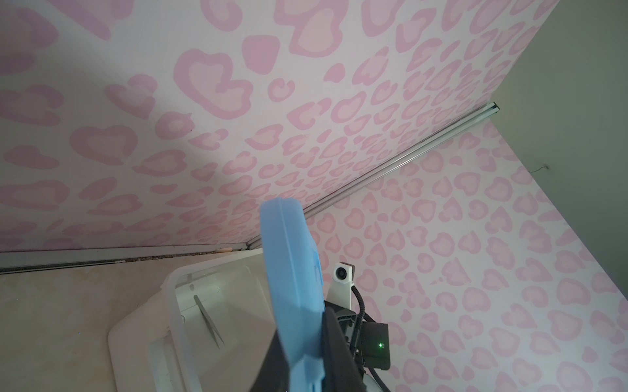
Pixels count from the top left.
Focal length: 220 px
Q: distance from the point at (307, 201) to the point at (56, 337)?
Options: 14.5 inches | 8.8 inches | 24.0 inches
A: 24.0 inches
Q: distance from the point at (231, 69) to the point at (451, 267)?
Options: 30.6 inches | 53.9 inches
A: 30.6 inches
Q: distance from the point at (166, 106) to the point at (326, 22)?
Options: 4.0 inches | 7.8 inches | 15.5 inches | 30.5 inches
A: 7.8 inches
